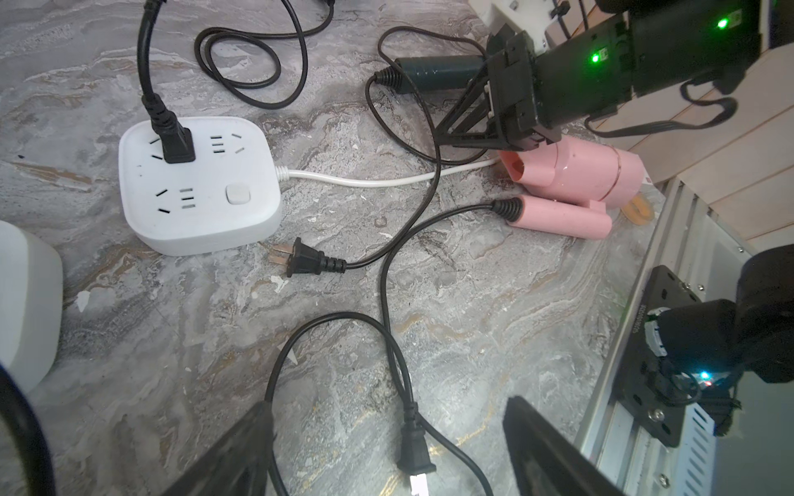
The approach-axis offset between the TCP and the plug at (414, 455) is 42 mm.
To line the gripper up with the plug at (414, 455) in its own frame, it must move 100 mm down.
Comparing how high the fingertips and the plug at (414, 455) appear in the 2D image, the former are higher.
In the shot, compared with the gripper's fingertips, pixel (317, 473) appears lower.
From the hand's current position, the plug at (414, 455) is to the right.
